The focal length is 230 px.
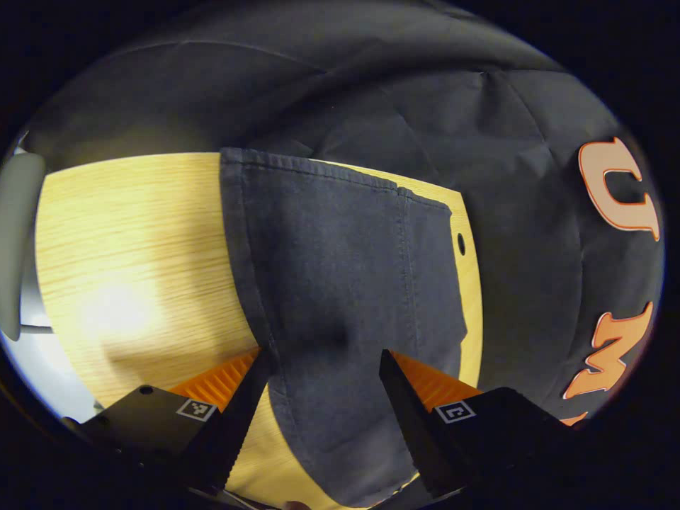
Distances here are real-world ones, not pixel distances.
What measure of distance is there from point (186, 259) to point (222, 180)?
0.07 metres

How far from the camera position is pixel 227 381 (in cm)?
9.1

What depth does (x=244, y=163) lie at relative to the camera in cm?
15.6

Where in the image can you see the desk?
(112, 312)

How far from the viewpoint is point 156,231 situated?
0.11m

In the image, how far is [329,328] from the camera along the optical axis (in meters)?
0.20

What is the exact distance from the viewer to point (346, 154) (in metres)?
0.73

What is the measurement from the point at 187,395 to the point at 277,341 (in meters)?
0.10

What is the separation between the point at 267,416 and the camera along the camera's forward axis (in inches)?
5.52

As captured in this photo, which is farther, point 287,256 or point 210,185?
point 287,256

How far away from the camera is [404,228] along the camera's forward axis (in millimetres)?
306

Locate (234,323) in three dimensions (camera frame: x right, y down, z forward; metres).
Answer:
(-0.074, 0.055, 0.142)

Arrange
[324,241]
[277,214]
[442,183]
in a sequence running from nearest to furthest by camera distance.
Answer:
[277,214] → [324,241] → [442,183]

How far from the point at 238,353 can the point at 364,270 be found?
15.4cm

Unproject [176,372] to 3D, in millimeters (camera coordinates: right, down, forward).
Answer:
(-109, 90, 103)

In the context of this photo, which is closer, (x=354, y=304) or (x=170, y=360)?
(x=170, y=360)

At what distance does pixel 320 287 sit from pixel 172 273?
121 mm

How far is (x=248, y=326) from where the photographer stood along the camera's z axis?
14.9 cm
